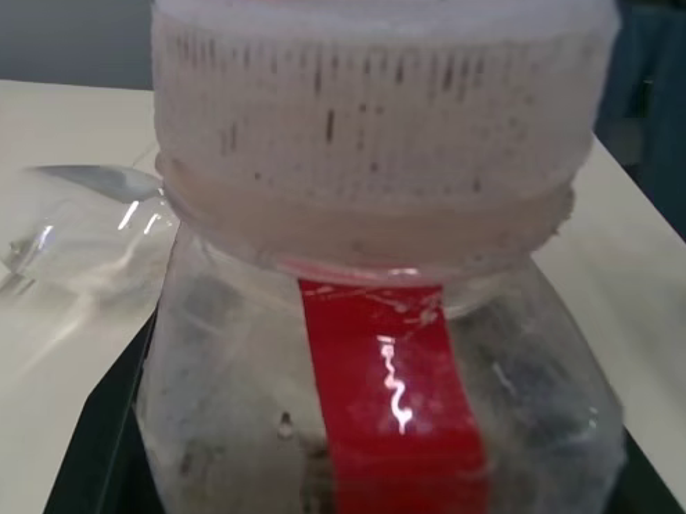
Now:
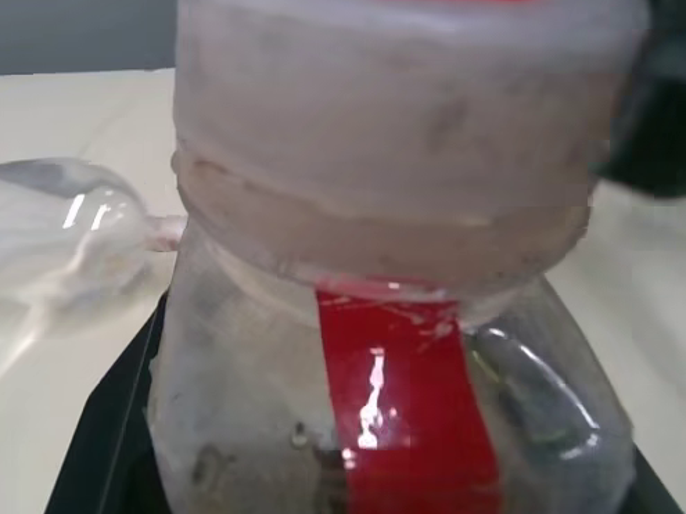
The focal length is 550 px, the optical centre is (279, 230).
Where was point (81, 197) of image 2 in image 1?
[136, 203]
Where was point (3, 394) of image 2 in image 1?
[44, 371]
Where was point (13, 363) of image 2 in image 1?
[56, 345]
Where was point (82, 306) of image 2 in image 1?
[123, 303]
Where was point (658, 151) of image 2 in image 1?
moved
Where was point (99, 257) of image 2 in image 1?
[145, 258]
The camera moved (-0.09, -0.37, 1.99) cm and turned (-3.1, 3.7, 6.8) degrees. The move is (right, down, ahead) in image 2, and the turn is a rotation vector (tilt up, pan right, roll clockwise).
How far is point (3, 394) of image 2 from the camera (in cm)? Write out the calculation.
Same point in image 1: (44, 371)
Lens distortion: small
Corrected for the turn = (44, 371) rotated by (3.1, -3.7, -6.8) degrees = (22, 373)
Parallax in y = 373 - 394 = -21 px
Pixels from centre = 373 - 230 = 143 px
Depth = (focal length * move down - pixels from centre * move ahead) / parallax = (550 * (-0.37) - 143 * 1.99) / (-21) = (-203.5 - 284.57) / (-21) = -488.07 / (-21) = 23.2 cm
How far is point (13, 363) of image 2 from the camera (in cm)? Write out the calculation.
Same point in image 1: (56, 345)
Lens distortion: small
Corrected for the turn = (56, 345) rotated by (3.1, -3.7, -6.8) degrees = (30, 345)
Parallax in y = 345 - 363 = -18 px
Pixels from centre = 345 - 230 = 115 px
Depth = (focal length * move down - pixels from centre * move ahead) / parallax = (550 * (-0.37) - 115 * 1.99) / (-18) = (-203.5 - 228.85) / (-18) = -432.35 / (-18) = 24.0 cm
